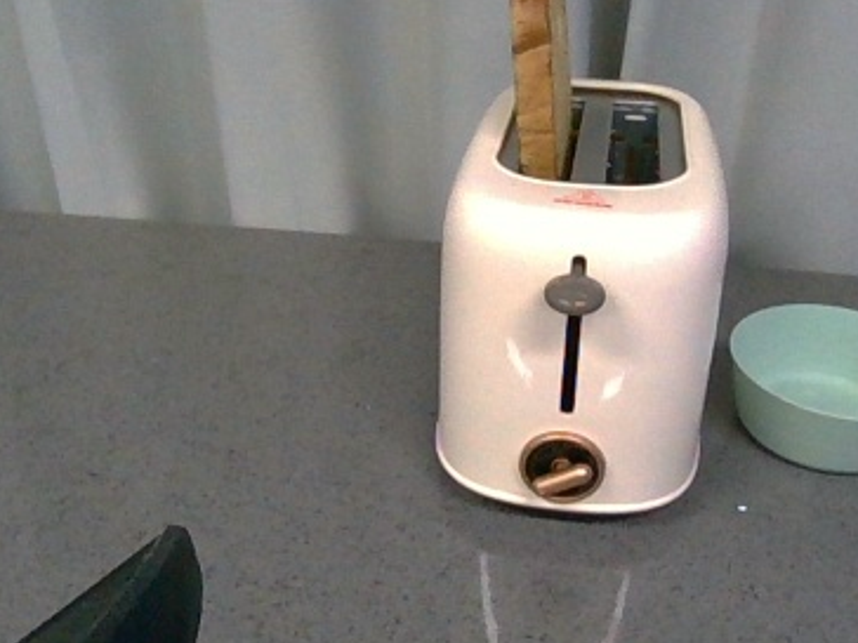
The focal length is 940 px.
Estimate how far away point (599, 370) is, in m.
0.401
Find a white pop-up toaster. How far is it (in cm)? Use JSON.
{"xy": [585, 279], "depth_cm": 36.5}
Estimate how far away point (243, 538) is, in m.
0.451
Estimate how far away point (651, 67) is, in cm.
64.6
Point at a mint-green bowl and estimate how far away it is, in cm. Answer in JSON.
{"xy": [842, 389], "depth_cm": 56.6}
